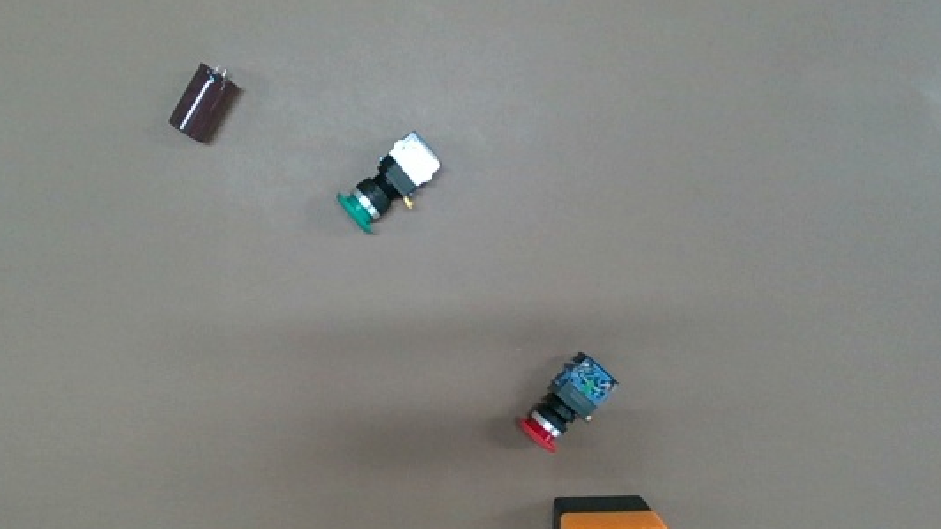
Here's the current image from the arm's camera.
Is the purple cylinder's width bigger than 6.6 cm? Reply YES or NO.
Answer:
NO.
From where this photo was taken, how far away is the purple cylinder (cm)? Digits only.
Answer:
50.3
Quick question, how long is the purple cylinder (cm)? Digits only.
Answer:
5.3
